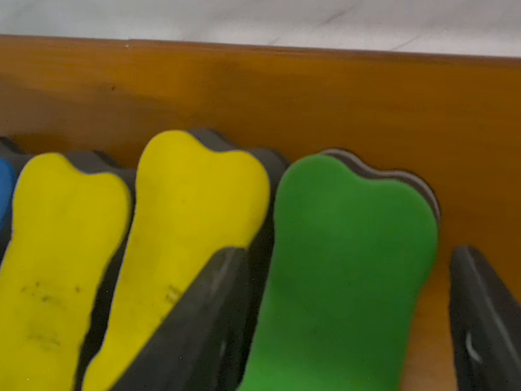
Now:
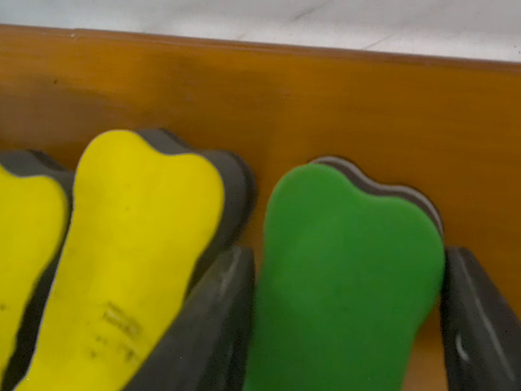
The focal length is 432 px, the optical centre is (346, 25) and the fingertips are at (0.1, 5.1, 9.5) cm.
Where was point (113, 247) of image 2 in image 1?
[172, 236]
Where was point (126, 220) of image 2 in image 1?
[183, 212]
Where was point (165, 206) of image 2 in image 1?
[216, 198]
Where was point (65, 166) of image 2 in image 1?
[126, 164]
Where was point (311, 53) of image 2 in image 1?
[342, 55]
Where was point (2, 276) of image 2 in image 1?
[77, 262]
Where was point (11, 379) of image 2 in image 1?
[88, 352]
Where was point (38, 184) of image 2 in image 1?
[104, 180]
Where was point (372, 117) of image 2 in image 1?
[403, 115]
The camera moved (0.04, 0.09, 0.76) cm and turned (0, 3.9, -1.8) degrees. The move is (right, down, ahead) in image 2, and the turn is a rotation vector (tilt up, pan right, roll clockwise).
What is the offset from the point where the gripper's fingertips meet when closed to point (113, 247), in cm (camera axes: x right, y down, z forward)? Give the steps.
In image 1: (172, 236)
Lens distortion: small
Corrected for the turn = (172, 236) rotated by (0, -3.9, 1.8) degrees = (130, 236)
Parallax in x = 130 - 113 = 17 px
Pixels from centre = 130 - 346 = -216 px
Depth = (focal length × move right - pixels from centre × move ahead) / parallax = (432 × 0.04 - (-216) × 0.76) / 17 = (17.28 - (-164.16)) / 17 = 181.44 / 17 = 10.7 cm
Right of the camera ≈ -5.8 cm
Down from the camera ≈ 5.1 cm
Offset = (right, down, depth) - fingertips = (-5.8, 5.1, 10.7) - (0.1, 5.1, 9.5) = (-5.9, 0.0, 1.2) cm
If I closed now, would that point be between the fingertips? no
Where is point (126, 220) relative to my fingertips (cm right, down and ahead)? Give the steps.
In image 1: (183, 212)
Lens distortion: small
Corrected for the turn = (183, 212) rotated by (0, -3.9, 1.8) degrees = (142, 212)
Parallax in x = 142 - 126 = 16 px
Pixels from centre = 142 - 346 = -204 px
Depth = (focal length × move right - pixels from centre × move ahead) / parallax = (432 × 0.04 - (-204) × 0.76) / 16 = (17.28 - (-155.04)) / 16 = 172.32 / 16 = 10.8 cm
Right of the camera ≈ -5.5 cm
Down from the camera ≈ 4.5 cm
Offset = (right, down, depth) - fingertips = (-5.5, 4.5, 10.8) - (0.1, 5.1, 9.5) = (-5.6, -0.6, 1.3) cm
If I closed now, would that point be between the fingertips? no
